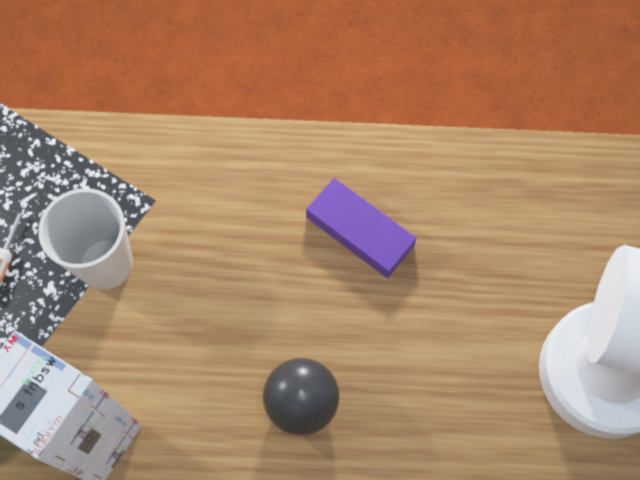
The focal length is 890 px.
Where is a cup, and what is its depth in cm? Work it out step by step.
Location: (87, 237)
Edge pixels: (49, 205), (132, 264)
Span in pixels = sqrt((132 - 49)**2 + (264 - 205)**2) = 102 px
Physical span ~ 9.6 cm
Distance = focal length * physical span / span in pixels = 890 * 9.6 / 102 = 83.8 cm
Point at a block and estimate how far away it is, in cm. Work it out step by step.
Location: (360, 227)
Edge pixels: (318, 195), (403, 259)
Span in pixels = sqrt((403 - 318)**2 + (259 - 195)**2) = 106 px
Physical span ~ 10.2 cm
Distance = focal length * physical span / span in pixels = 890 * 10.2 / 106 = 85.6 cm
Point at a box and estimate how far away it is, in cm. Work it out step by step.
Location: (60, 412)
Edge pixels: (27, 452), (80, 373)
Span in pixels = sqrt((80 - 27)**2 + (452 - 373)**2) = 95 px
Physical span ~ 6.3 cm
Distance = focal length * physical span / span in pixels = 890 * 6.3 / 95 = 59.0 cm
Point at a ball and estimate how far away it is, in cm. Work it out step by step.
Location: (301, 396)
Edge pixels: (301, 358), (301, 435)
Span in pixels = 435 - 358 = 77 px
Physical span ~ 6.4 cm
Distance = focal length * physical span / span in pixels = 890 * 6.4 / 77 = 74.0 cm
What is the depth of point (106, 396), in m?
0.67
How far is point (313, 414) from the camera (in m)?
0.75
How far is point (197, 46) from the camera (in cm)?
200.8
